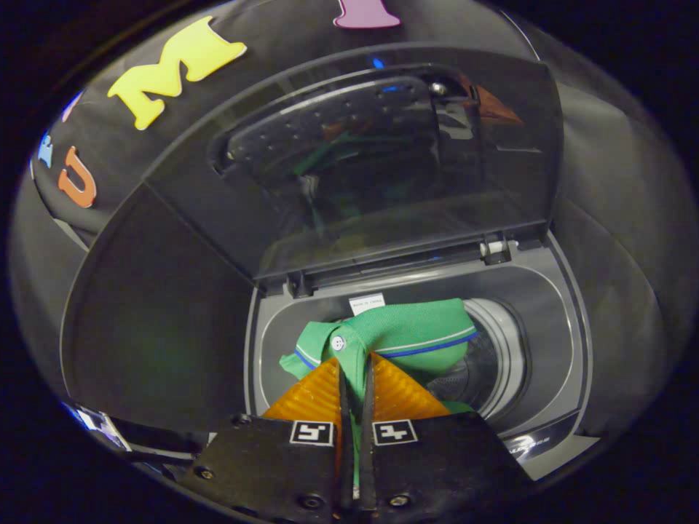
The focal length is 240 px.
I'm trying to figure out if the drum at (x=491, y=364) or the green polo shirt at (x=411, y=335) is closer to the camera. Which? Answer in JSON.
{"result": "green polo shirt"}
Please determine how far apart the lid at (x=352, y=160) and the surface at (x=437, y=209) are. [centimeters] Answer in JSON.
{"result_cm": 9.0}
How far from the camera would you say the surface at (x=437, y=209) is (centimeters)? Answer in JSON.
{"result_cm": 19.5}
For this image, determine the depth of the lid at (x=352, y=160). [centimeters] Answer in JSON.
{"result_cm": 16.2}
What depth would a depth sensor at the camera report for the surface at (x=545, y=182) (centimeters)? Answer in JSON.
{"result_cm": 15.0}
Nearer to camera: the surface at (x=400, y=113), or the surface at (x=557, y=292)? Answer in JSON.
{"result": "surface at (x=400, y=113)"}
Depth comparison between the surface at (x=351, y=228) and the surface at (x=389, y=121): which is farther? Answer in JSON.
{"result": "surface at (x=351, y=228)"}
